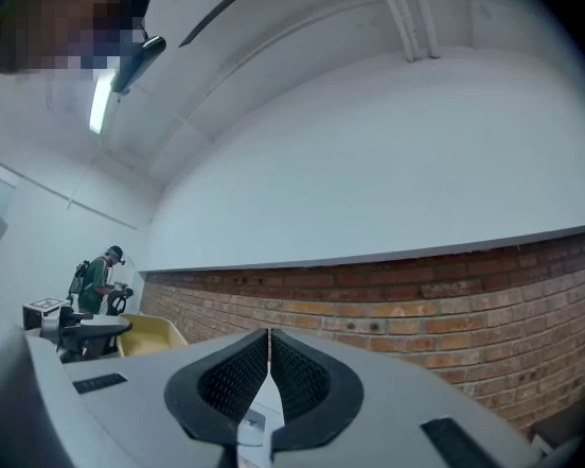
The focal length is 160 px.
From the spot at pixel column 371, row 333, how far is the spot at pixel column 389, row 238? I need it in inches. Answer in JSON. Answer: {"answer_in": 13.3}
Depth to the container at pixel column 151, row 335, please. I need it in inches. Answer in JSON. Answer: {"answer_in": 8.2}
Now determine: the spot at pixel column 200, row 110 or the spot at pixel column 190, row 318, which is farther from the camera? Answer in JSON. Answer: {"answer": "spot at pixel column 200, row 110"}
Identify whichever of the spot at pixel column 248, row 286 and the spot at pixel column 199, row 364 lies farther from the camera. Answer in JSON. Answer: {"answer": "spot at pixel column 248, row 286"}
